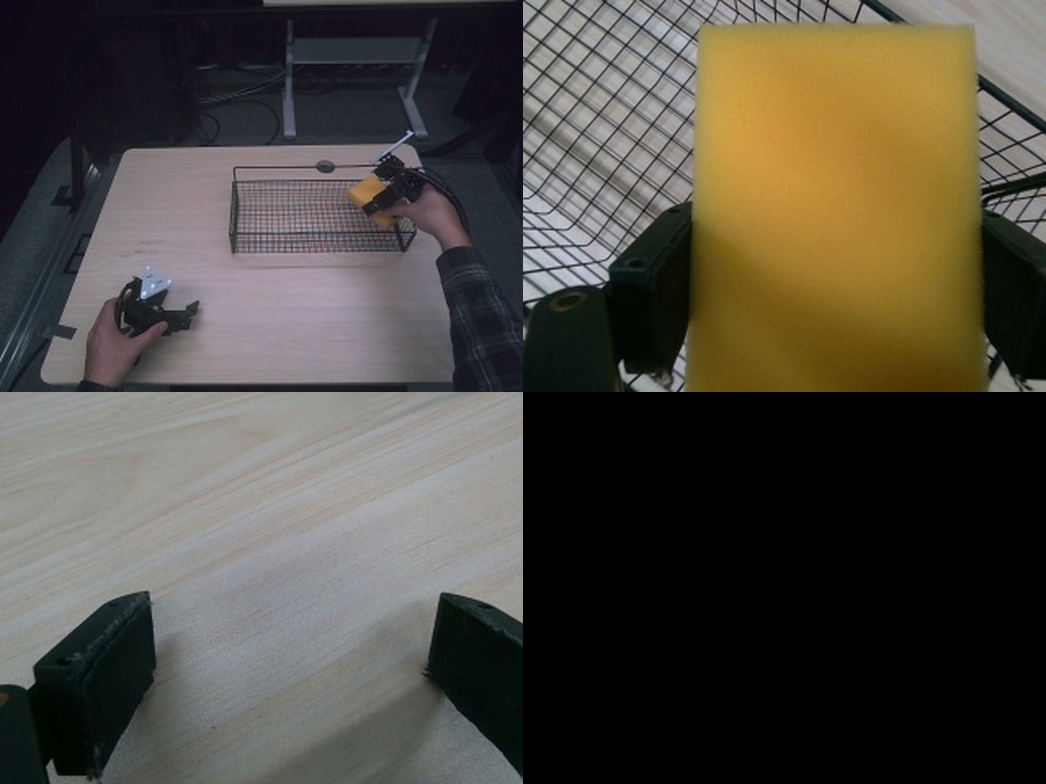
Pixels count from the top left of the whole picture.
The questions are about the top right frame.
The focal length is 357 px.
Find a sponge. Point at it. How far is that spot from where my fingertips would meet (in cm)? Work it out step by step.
Where the fingertips would meet: pixel (820, 216), depth ≈ 11.2 cm
Sponge: pixel (837, 213), depth ≈ 7.8 cm
Ahead = object depth − fingertip depth = 7.8 − 11.2 = -3.4 cm
Right of the fingertips ≈ 0.1 cm
Down from the fingertips ≈ -0.3 cm
Total distance = √(ahead² + right² + down²) = √((-3.4)² + 0.1² + (-0.3)²) = 3.4 cm
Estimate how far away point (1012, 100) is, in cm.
12.1
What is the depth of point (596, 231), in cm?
18.3
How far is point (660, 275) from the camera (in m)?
0.065
